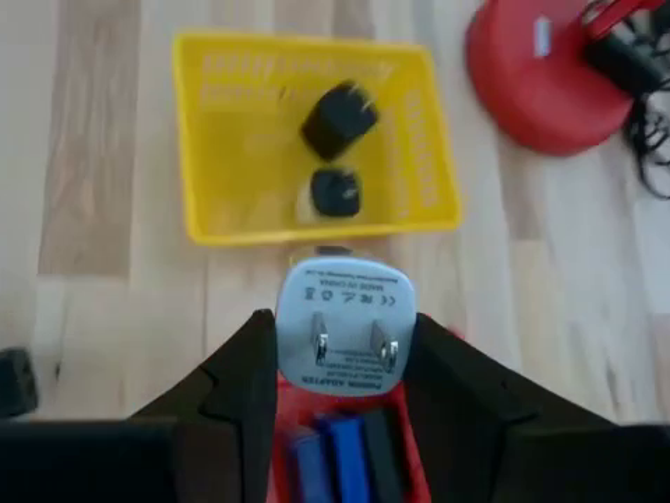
Please estimate how far the surface at (x=459, y=389) lies from the surface at (x=490, y=38). Report lengths in m. Answer in JSON. Answer: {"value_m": 0.346}
Tell me how far it is between the surface at (x=501, y=396) and the surface at (x=557, y=132). Report lengths in m. Answer in JSON. Answer: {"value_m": 0.341}
What's the range from the camera to the surface at (x=459, y=389) (m)? Answer in JSON. Answer: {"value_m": 0.074}
The surface at (x=501, y=396) vs the surface at (x=419, y=56), which is nearer the lens? Answer in JSON. Answer: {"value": "surface at (x=501, y=396)"}
What's the distance between the surface at (x=563, y=162) and the surface at (x=55, y=28) (m)? Answer in JSON. Answer: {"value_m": 0.378}
The surface at (x=55, y=28) vs the surface at (x=490, y=38), which is nearer the lens? Answer in JSON. Answer: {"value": "surface at (x=55, y=28)"}
